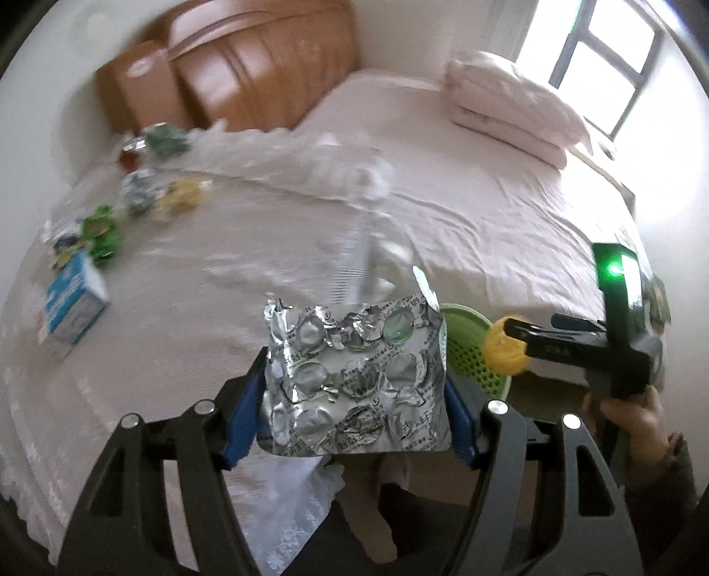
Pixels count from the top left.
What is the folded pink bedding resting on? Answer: The folded pink bedding is on the bed, near the window.
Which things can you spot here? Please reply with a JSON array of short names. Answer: ["foil blister pack", "black gripper", "bed", "wooden headboard", "folded pink bedding", "window", "covered table", "blue and white box", "shiny crumpled wrappers", "green basket", "yellow object", "handheld black device with a green light", "person's hand"]
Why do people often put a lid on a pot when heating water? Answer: A lid keeps heat in, so the water boils sooner.
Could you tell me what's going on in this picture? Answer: A gripper holds up a used foil blister pack in a bedroom, with a cloth-covered table on the left and a bed behind it.
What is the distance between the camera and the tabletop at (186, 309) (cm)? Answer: 20.4cm from the camera.
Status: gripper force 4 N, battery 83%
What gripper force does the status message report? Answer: The reported gripper force is 4 N.
